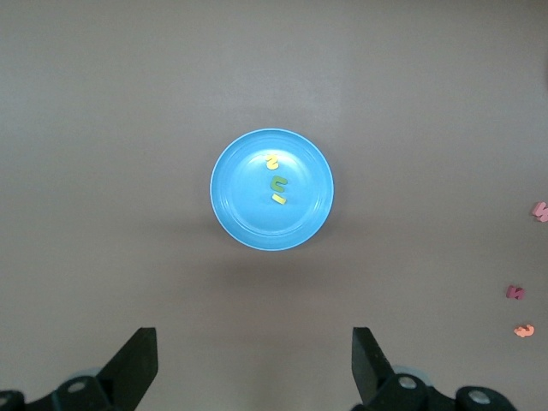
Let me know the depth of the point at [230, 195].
It's about 543 millimetres away.
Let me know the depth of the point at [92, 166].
It's about 547 millimetres away.
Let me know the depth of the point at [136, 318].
It's about 593 millimetres away.
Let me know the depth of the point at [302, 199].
It's about 549 millimetres away.
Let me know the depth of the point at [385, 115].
It's about 537 millimetres away.
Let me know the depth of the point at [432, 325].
It's about 600 millimetres away.
